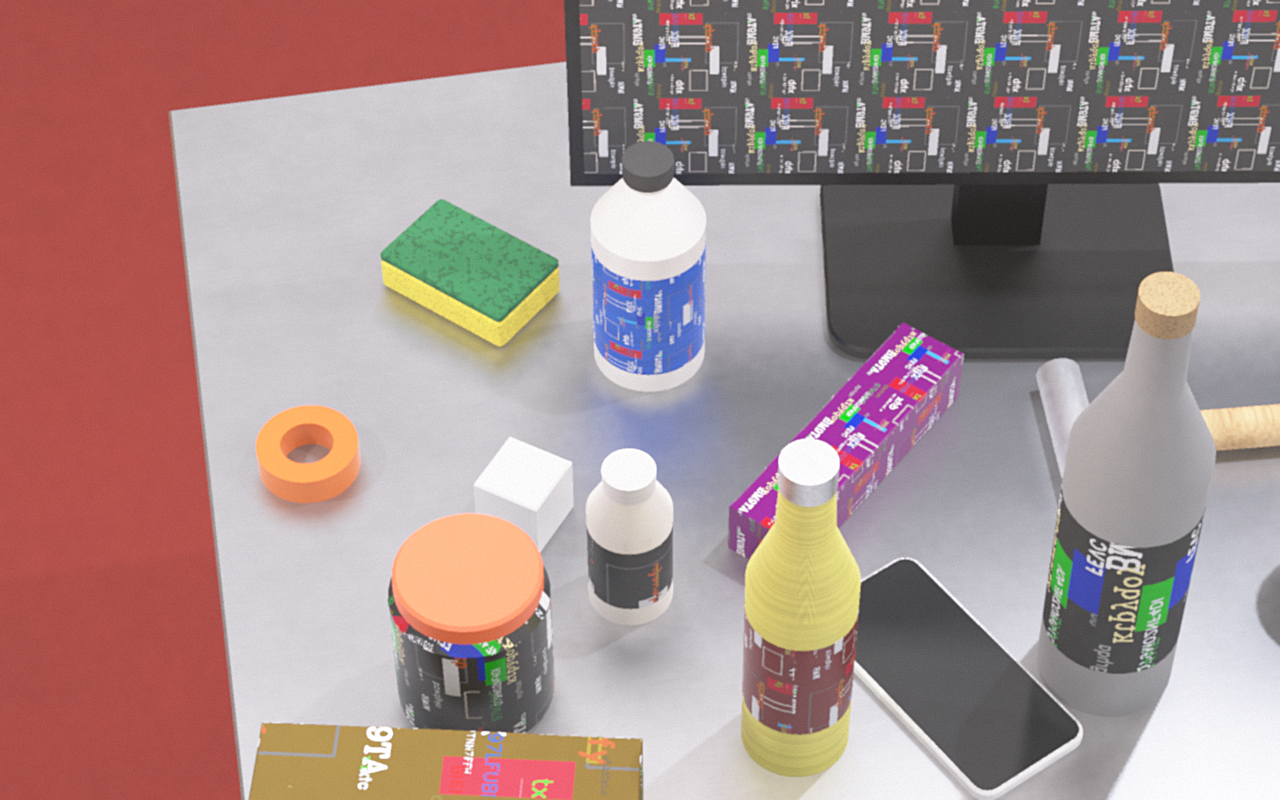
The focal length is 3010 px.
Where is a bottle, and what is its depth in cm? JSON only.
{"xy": [648, 274], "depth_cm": 176.5}
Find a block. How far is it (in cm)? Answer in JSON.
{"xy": [526, 490], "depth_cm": 173.5}
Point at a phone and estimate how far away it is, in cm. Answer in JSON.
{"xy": [956, 683], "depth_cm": 168.2}
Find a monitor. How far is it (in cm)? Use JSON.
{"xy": [946, 143], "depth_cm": 182.9}
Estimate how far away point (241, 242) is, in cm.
193.0
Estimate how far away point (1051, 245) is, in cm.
190.8
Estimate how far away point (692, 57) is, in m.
1.78
